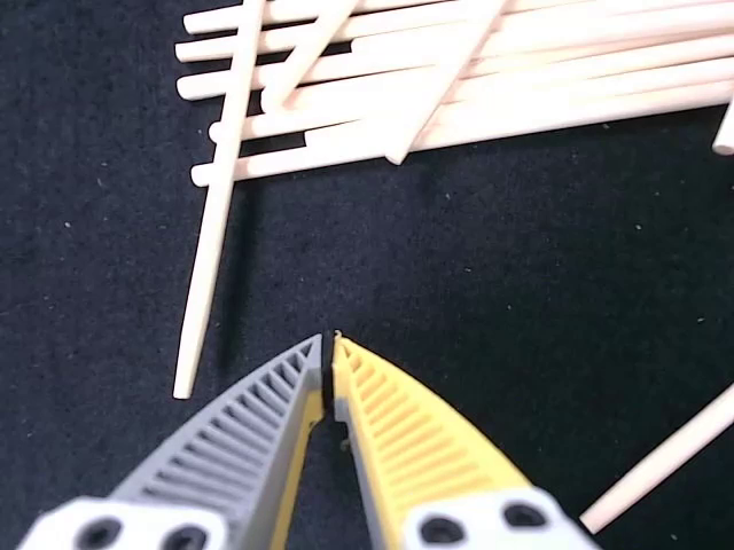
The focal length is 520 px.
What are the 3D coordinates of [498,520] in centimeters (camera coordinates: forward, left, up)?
(7.3, -2.0, -3.5)

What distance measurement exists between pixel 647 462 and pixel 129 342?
135 mm

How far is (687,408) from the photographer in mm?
128

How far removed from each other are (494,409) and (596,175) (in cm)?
6.5

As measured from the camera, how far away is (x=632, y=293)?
0.131 metres

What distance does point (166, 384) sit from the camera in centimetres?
13.8

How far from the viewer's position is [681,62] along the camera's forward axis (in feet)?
0.424

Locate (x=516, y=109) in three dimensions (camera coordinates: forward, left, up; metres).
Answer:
(0.131, -0.041, 0.040)

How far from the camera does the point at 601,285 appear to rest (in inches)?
5.19

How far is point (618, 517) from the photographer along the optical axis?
0.418ft

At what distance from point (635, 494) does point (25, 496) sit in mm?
157

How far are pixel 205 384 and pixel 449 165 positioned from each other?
3.38 inches

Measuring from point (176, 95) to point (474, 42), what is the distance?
3.16 inches

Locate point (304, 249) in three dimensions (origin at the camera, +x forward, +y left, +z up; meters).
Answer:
(0.138, 0.013, 0.005)

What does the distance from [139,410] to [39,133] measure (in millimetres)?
82

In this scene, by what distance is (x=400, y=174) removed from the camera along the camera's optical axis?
13.8 cm

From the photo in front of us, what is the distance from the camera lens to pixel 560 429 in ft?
0.426

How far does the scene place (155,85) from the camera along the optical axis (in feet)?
0.475
